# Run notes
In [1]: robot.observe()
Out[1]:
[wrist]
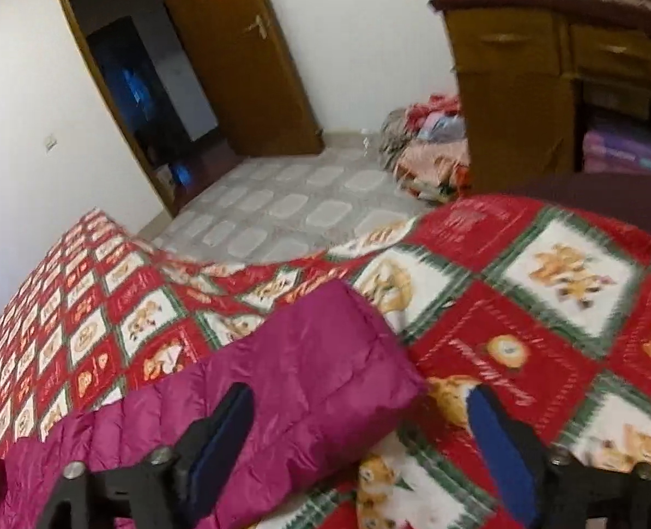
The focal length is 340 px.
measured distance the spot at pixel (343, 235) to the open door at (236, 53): 143 centimetres.
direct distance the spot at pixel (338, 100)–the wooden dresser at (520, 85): 125 centimetres.
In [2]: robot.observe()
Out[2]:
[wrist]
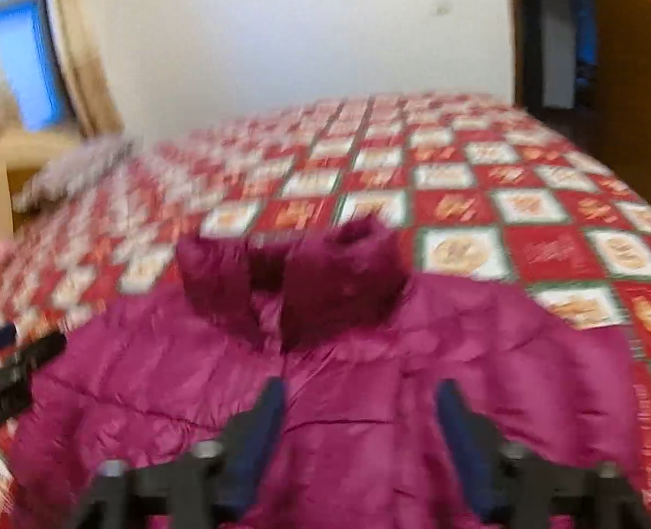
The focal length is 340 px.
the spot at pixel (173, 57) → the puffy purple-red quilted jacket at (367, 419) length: 213 centimetres.
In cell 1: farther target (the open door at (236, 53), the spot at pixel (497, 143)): The open door at (236, 53).
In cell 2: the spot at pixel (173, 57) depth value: 155 centimetres.
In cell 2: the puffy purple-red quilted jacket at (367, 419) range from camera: 16 centimetres.
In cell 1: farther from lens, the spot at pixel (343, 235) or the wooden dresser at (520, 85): The spot at pixel (343, 235).
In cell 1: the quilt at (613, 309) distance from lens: 15 centimetres.
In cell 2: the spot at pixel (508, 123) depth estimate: 60 centimetres.
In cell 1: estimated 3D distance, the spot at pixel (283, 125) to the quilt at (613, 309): 211 centimetres.
